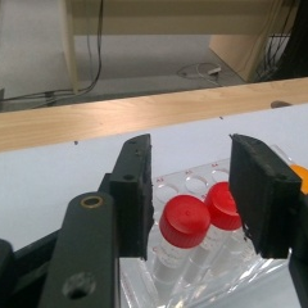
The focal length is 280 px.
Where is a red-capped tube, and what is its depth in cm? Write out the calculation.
Pixel: (185, 222)
Edges: (174, 246), (195, 196)
Span in the image = √((195 - 174)² + (246 - 196)²) = 54 px
Physical span ≈ 2.3 cm
Depth = focal length · physical span / span in the image = 280 · 2.3 / 54 = 11.9 cm
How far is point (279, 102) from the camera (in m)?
0.489
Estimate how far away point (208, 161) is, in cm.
32.7
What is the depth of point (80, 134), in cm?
36.2
